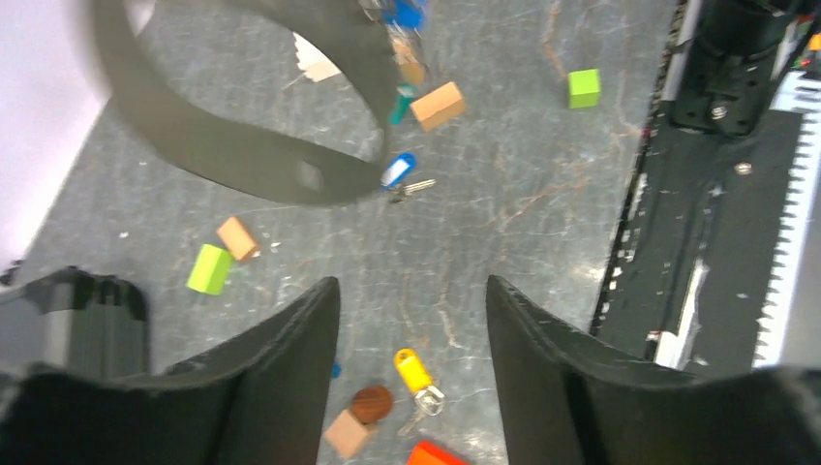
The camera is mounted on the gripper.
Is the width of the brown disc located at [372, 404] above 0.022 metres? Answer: Yes
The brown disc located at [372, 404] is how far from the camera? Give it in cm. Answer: 36.2 centimetres
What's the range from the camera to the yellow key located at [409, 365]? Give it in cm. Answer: 38.7 centimetres
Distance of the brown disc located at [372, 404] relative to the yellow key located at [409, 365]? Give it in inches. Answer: 1.9 inches
